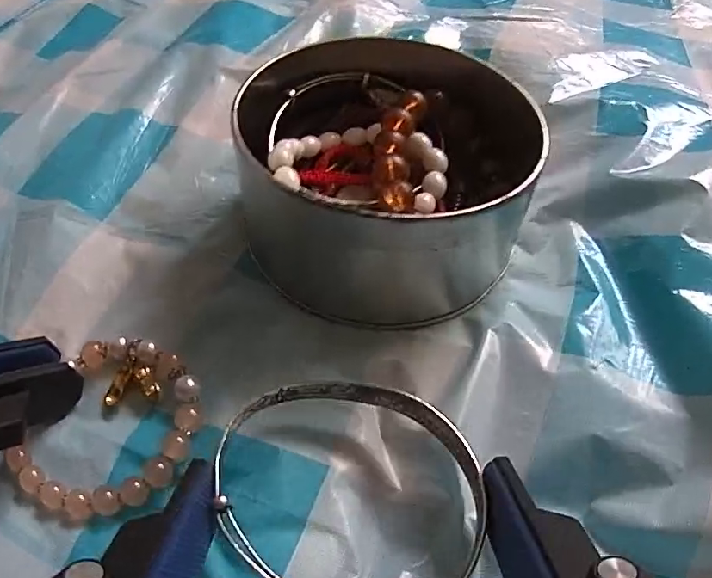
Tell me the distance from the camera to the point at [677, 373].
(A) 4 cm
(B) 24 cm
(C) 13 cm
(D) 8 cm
C

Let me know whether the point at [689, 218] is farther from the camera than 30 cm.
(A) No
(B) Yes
A

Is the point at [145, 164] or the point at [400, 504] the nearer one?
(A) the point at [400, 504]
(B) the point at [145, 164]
A

